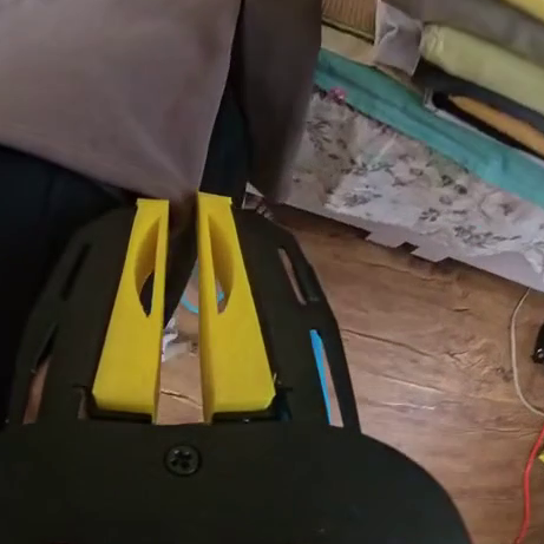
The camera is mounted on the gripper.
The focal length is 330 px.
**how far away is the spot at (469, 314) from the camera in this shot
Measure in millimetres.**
The depth is 886 mm.

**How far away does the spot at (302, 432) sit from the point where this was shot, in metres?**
I'd say 0.06 m.

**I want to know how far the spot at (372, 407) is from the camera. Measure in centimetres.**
I'd estimate 81 cm.

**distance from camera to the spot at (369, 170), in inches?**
18 in from the camera.

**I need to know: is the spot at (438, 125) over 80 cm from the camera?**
no

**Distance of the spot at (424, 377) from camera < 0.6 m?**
no

